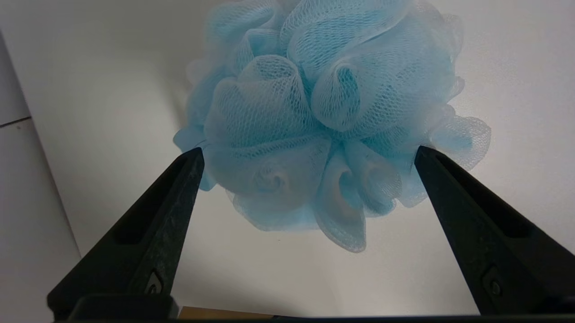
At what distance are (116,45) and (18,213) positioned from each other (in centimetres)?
16.2

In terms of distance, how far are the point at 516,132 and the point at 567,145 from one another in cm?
3.8

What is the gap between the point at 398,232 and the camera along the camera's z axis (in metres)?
0.248

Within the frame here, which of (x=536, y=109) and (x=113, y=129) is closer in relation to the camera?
(x=536, y=109)

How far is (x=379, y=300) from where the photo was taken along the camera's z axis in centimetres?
28.1

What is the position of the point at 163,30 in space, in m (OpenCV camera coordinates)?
(-0.087, -0.094, 0.202)

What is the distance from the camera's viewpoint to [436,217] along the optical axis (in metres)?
0.239

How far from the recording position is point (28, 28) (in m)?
0.211

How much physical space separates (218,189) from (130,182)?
8.2cm

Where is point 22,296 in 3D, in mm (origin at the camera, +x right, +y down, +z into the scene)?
(-224, 113, 244)

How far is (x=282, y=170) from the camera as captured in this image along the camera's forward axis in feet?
0.380

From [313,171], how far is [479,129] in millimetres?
155

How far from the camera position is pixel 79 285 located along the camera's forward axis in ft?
0.206

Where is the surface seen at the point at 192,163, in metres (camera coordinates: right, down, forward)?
(-0.036, 0.000, 0.109)

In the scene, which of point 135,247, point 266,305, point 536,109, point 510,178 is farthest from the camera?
point 266,305

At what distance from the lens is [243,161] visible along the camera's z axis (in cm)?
12.2

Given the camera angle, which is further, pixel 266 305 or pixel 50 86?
pixel 266 305

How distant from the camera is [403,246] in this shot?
9.99 inches

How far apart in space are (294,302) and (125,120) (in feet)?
0.761

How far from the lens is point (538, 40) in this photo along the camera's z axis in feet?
0.599

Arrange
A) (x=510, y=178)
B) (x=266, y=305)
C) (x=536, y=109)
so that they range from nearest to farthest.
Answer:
(x=536, y=109) < (x=510, y=178) < (x=266, y=305)

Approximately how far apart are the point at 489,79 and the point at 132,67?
254mm

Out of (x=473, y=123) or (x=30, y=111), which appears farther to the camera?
(x=30, y=111)
